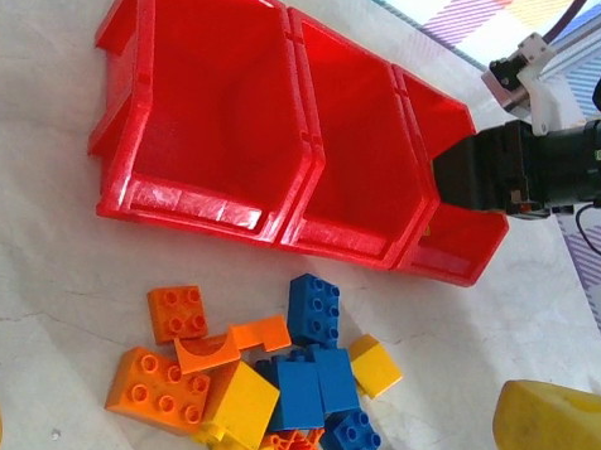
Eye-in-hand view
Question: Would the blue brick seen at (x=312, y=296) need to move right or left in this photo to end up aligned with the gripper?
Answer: left

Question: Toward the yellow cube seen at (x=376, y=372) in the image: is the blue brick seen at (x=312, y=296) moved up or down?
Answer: down

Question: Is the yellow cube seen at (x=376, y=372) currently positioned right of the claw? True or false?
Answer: true

